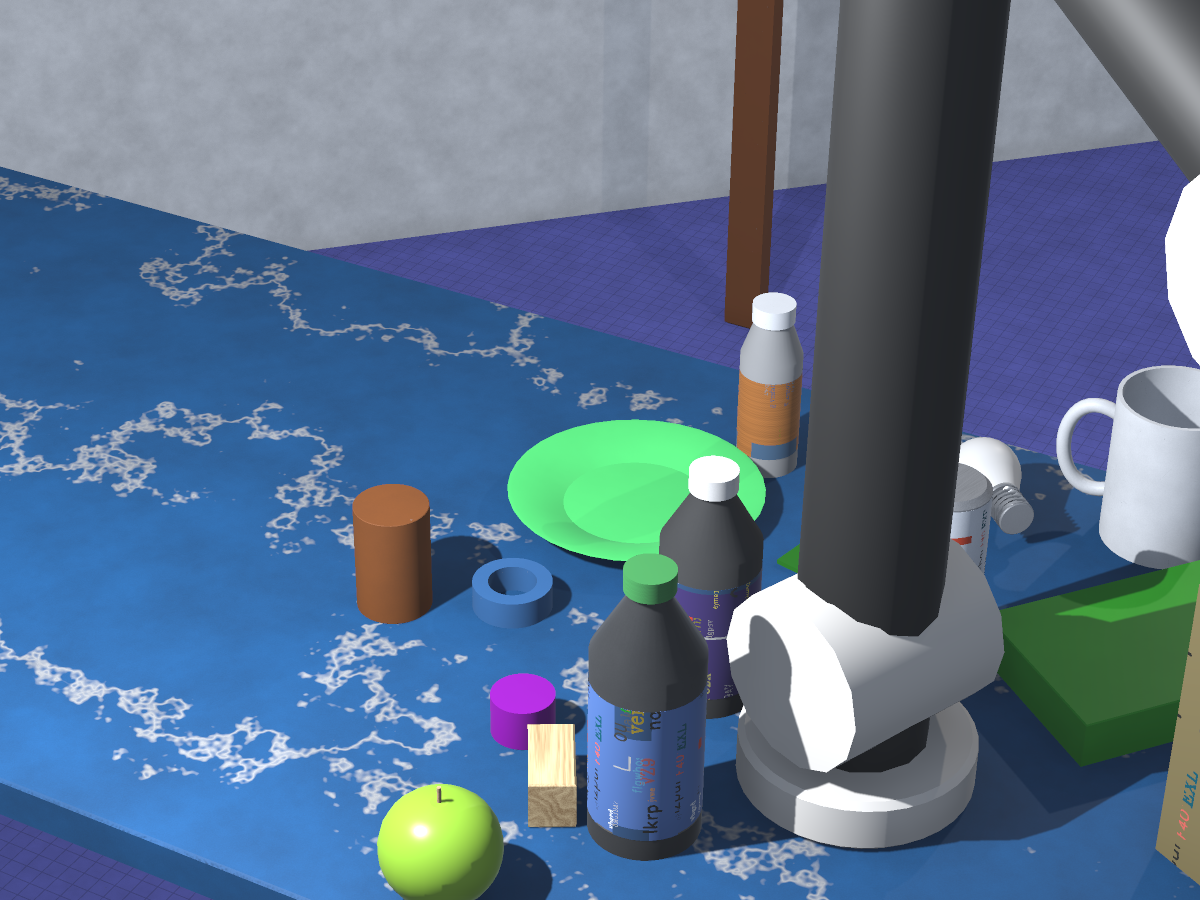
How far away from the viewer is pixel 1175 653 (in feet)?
5.218

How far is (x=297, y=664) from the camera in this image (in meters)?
1.625

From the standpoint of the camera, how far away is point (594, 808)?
1.473 m

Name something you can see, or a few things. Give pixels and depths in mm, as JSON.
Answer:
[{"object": "bulb", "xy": [1003, 480], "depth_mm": 1741}]

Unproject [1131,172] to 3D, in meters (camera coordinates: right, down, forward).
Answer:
(0.876, -0.457, 4.243)

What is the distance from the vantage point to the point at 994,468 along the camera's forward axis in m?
1.745

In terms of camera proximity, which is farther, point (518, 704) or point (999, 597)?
point (999, 597)

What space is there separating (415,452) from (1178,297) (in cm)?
92.2

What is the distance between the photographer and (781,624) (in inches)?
56.87

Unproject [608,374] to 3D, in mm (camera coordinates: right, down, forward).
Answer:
(6, -57, 1930)

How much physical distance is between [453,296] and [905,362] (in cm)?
74.9

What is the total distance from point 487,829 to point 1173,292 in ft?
1.895

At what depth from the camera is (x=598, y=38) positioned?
12.922 feet

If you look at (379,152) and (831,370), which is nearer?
(831,370)

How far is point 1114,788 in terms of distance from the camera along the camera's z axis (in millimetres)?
1531

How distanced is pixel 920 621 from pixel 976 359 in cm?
232.6

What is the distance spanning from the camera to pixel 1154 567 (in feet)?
5.655

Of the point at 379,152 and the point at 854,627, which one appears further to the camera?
the point at 379,152
